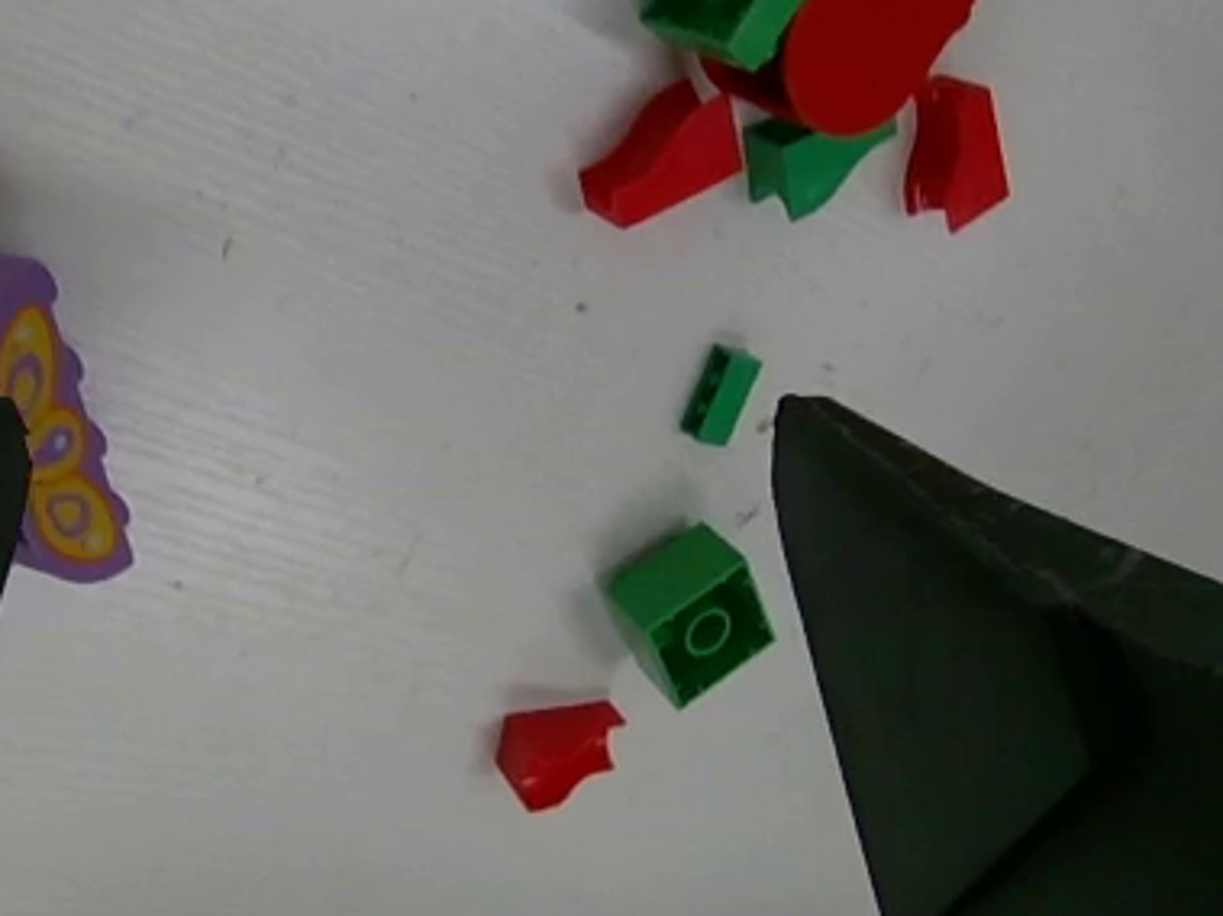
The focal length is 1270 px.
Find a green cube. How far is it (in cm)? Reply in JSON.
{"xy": [682, 598], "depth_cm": 30.5}
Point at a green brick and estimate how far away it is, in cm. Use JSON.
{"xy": [798, 169], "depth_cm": 28.2}
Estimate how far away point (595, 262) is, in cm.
28.6
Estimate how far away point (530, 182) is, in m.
0.272
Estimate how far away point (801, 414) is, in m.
0.142
